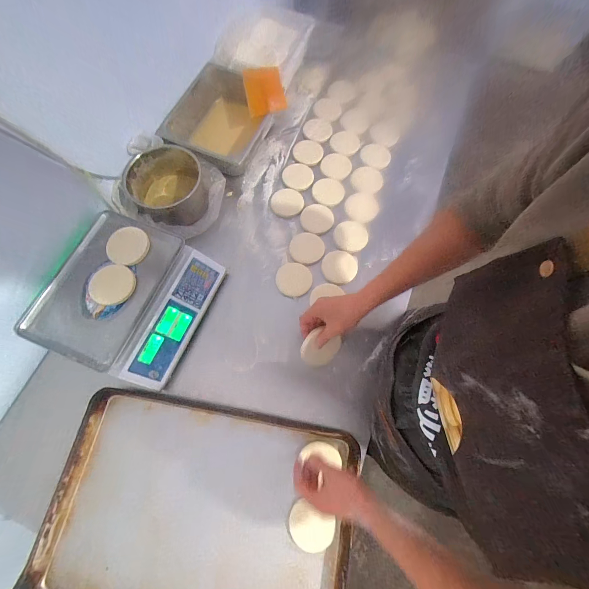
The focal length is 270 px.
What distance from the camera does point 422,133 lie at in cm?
91.7

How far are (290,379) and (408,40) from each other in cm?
108.9

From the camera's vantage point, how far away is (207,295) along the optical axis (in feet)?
2.275

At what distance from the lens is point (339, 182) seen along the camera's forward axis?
83.6cm

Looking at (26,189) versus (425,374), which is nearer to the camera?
(425,374)

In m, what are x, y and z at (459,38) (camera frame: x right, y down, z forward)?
(0.447, -0.695, 0.746)

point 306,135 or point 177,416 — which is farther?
point 306,135

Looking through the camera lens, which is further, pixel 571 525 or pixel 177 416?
pixel 177 416

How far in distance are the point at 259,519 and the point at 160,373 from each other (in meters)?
0.385

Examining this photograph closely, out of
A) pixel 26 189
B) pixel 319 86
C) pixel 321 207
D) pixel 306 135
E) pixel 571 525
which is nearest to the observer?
pixel 571 525

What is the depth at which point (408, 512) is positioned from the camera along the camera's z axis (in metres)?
0.414

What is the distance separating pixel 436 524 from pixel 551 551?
26.4 cm

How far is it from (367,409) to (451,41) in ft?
3.255

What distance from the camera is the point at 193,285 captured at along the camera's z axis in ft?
2.206

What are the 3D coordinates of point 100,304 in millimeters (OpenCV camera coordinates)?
(-427, 22, 605)

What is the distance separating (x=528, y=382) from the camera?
0.669 ft

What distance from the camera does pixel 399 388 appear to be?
0.454m

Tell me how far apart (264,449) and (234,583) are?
238 millimetres

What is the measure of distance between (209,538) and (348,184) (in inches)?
37.40

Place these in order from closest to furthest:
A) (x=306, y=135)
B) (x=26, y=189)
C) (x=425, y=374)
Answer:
(x=425, y=374)
(x=26, y=189)
(x=306, y=135)

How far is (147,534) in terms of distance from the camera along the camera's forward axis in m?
0.569

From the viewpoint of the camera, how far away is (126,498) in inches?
22.99

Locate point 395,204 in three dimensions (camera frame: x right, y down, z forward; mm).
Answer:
(311, -278, 846)
